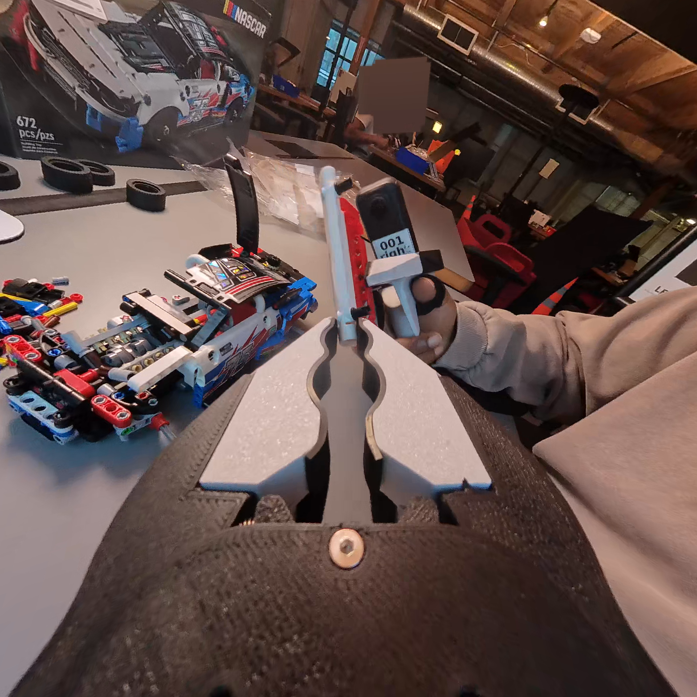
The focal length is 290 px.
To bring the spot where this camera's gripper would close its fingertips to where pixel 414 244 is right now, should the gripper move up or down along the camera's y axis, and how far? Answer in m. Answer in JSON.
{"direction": "up", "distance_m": 0.092}

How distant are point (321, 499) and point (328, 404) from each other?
0.285ft

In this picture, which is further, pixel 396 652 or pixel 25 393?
pixel 25 393

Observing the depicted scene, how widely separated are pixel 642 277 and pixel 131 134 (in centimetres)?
95.6

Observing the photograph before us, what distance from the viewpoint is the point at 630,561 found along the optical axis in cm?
20.9

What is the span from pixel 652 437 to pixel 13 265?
543 mm

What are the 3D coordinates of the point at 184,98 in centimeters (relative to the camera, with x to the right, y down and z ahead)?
(-26.0, -39.5, 46.2)

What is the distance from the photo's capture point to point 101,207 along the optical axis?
0.347 m

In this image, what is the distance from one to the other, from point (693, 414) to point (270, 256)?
388mm

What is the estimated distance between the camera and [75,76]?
0.347m

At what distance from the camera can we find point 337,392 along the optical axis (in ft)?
0.945

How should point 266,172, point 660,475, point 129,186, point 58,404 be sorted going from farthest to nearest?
point 266,172
point 129,186
point 660,475
point 58,404

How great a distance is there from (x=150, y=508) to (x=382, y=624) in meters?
0.049

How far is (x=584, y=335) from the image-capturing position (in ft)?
1.211

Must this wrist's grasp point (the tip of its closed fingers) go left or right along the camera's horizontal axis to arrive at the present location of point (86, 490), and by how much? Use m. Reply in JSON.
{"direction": "left", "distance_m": 0.140}

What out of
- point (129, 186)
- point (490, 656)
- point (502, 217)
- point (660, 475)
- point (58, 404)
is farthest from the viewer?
point (502, 217)

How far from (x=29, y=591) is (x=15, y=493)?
47mm

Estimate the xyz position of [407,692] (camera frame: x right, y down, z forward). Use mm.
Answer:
(7, 43, 37)

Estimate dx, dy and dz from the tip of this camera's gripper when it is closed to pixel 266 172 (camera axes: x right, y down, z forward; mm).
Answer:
(-152, -312, 389)

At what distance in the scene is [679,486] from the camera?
0.213 m

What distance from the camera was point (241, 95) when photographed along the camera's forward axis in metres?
0.541

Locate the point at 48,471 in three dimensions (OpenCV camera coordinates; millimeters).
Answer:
(-160, 65, 156)

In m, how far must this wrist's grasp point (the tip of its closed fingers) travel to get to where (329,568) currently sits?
0.116

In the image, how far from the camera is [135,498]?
0.062 metres

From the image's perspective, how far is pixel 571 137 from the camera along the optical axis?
4.979m

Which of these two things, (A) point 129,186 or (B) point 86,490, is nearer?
(B) point 86,490

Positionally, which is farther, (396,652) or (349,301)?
(349,301)
